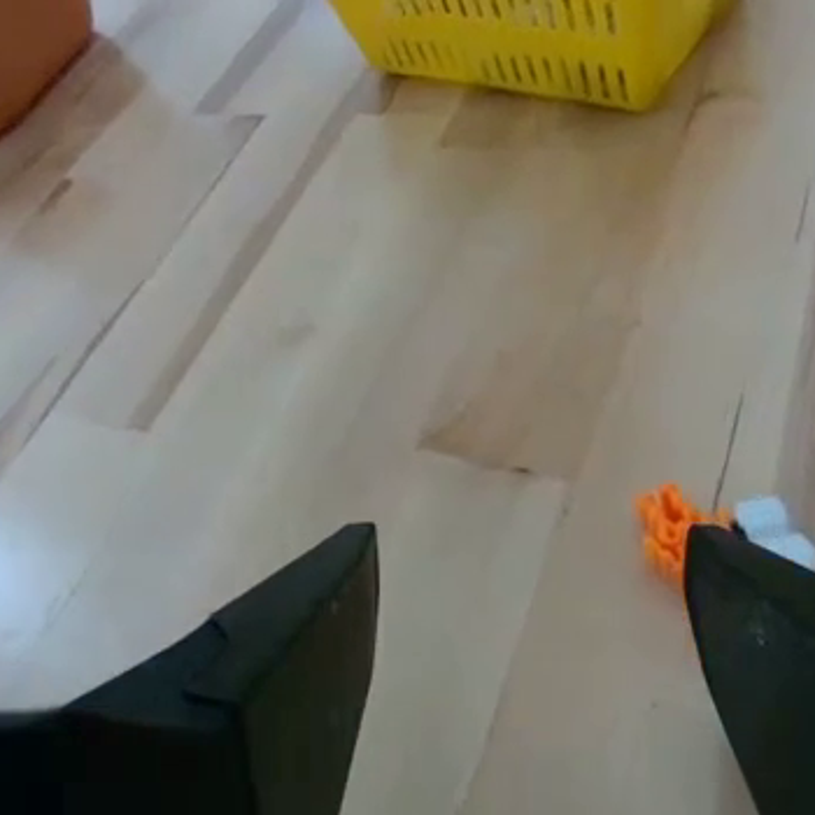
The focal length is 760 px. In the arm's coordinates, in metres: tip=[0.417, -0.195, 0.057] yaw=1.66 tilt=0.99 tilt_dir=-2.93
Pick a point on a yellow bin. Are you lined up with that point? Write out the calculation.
Yellow bin: pixel (590, 50)
Going straight down, the gripper lands at: (569, 687)
Gap right in the picture: about 0.025 m
Gap up in the picture: about 0.191 m
Picture right, in the arm's axes = (cos(yaw), sin(yaw)) = (cos(1.66), sin(1.66)) = (-0.089, 0.996)
Picture up, in the arm's axes = (-sin(yaw), cos(yaw)) = (-0.996, -0.089)
Move = gap right * picture right + gap up * picture up = 0.025 * (-0.089, 0.996) + 0.191 * (-0.996, -0.089) = (-0.192, 0.008) m
New position = tip + move = (0.417, -0.195) + (-0.192, 0.008) = (0.225, -0.187) m
Distance to move = sqrt((-0.192)^2 + 0.008^2) = 0.192 m
Lined up (within 0.02 m)? 0.192 >= 0.02, so no
